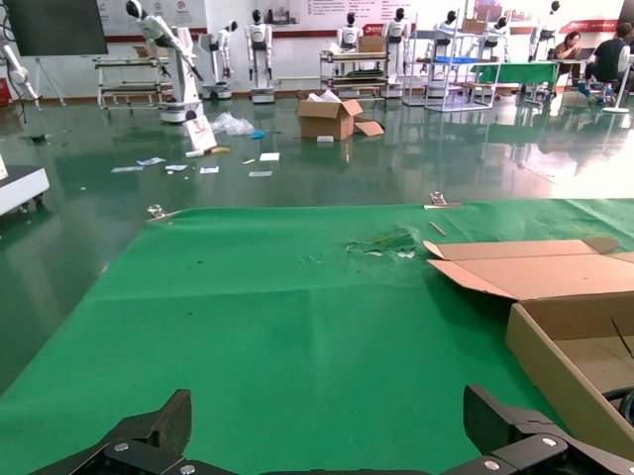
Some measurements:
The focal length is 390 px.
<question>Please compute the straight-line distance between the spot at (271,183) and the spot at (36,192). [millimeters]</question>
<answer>The distance is about 1571 millimeters.</answer>
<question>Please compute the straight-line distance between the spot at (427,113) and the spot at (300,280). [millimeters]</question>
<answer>The distance is about 4713 millimeters.</answer>
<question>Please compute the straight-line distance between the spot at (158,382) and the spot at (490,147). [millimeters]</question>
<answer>The distance is about 3793 millimeters.</answer>
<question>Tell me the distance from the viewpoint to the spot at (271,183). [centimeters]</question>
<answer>I'd estimate 297.1 centimeters.</answer>
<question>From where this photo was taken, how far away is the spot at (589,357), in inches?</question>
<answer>16.7 inches from the camera.</answer>
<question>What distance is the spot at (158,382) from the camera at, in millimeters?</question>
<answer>Roughly 412 millimeters from the viewpoint.</answer>
